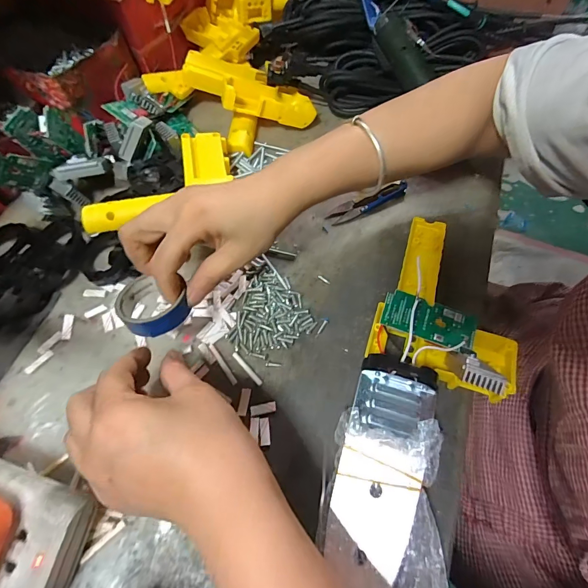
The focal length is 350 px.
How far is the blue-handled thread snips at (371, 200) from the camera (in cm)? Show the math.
Edges: (325, 220), (407, 185)
Actual span: about 10.1 cm
Span in the image = sqrt((407 - 325)^2 + (220 - 185)^2) = 89 px
Distance from the camera = focal length * actual span / span in the image = 350 * 10.1 / 89 = 39.7 cm
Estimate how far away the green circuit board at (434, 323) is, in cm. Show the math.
Edges: (383, 307), (473, 336)
Actual span: about 7.9 cm
Span in the image = sqrt((473 - 383)^2 + (336 - 307)^2) = 95 px
Distance from the camera = focal length * actual span / span in the image = 350 * 7.9 / 95 = 29.1 cm
